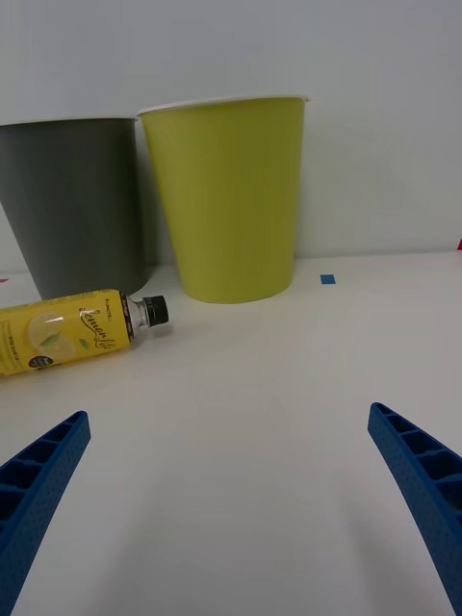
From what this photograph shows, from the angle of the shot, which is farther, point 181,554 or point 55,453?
point 181,554

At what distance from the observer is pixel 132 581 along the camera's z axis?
186mm

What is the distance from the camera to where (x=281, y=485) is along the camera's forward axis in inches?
9.08

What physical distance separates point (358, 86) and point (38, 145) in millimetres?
425

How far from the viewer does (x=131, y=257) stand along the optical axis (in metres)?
0.536

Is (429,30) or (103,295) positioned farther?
(429,30)

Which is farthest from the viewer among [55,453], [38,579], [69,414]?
[69,414]

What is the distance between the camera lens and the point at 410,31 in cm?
48.7

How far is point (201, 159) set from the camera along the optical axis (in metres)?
0.403

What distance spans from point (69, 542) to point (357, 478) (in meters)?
0.171

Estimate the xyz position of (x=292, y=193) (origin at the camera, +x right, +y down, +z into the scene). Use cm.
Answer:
(7.7, -14.1, 46.2)

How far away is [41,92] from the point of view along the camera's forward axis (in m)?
0.557

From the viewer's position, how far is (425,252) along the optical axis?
61.7 centimetres

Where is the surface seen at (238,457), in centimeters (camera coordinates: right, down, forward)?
(0.6, 10.0, 25.3)

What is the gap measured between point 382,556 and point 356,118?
542 millimetres

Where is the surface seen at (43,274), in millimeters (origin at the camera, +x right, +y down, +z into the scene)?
(-248, -46, 502)

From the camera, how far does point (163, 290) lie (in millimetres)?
553

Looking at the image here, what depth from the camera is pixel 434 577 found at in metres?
0.178

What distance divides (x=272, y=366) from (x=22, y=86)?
55.7 centimetres

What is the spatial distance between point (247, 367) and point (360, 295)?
209mm

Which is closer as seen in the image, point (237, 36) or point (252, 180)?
point (252, 180)

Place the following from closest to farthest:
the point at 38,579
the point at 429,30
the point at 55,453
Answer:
the point at 55,453
the point at 38,579
the point at 429,30

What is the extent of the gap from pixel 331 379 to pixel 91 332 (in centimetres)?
22.5
